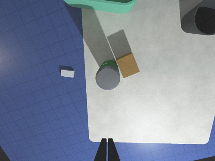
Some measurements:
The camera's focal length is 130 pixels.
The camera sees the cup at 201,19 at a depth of 34.1 centimetres.
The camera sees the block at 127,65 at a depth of 33.6 centimetres.
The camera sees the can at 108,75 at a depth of 26.0 centimetres.
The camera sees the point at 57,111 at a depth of 44.1 centimetres.
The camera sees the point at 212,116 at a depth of 42.1 centimetres.
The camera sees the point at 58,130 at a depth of 46.3 centimetres.
